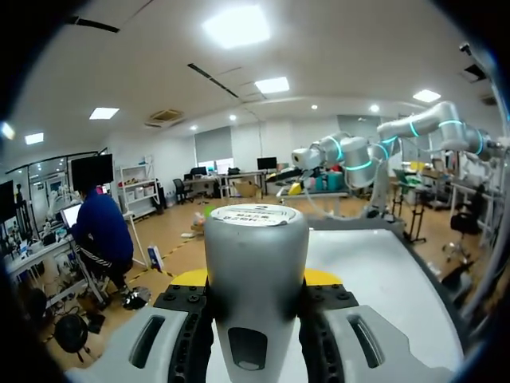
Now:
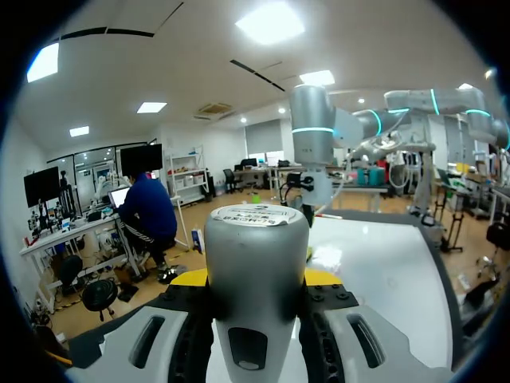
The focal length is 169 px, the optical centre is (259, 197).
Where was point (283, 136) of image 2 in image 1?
[233, 144]
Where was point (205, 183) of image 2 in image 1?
[155, 194]
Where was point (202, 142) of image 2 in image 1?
[151, 151]
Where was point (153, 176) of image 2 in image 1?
[104, 190]
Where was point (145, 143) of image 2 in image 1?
[96, 152]
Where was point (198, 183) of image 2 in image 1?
[149, 194]
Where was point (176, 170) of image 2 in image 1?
[126, 182]
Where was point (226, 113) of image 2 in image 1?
[177, 120]
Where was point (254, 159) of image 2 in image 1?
[204, 168]
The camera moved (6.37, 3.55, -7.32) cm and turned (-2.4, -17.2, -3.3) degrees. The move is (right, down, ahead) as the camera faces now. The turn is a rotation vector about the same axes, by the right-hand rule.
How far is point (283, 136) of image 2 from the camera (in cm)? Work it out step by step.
Same point in image 1: (233, 144)
Lens distortion: small
With the camera's turn undone = (233, 144) rotated by (2.4, 17.2, 3.3) degrees = (287, 136)
Parallax in x = 287 - 283 = 4 px, too small to triangulate
Depth ~ 536.9 cm
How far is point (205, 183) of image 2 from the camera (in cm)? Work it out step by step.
Same point in image 1: (155, 194)
Lens distortion: too large to triangulate
Depth ~ 500.7 cm
